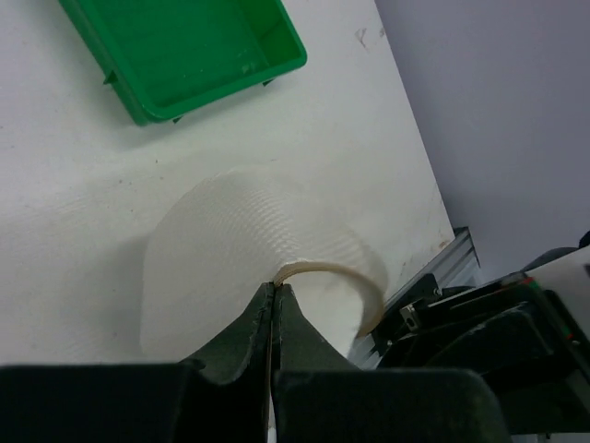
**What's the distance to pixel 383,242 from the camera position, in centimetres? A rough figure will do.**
roughly 61 cm

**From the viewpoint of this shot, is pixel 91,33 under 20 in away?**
yep

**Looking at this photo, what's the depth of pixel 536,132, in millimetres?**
roughly 657 mm

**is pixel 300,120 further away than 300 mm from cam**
yep

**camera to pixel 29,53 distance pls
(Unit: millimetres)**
roughly 324 mm

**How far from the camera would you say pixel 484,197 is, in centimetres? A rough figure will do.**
roughly 76 cm

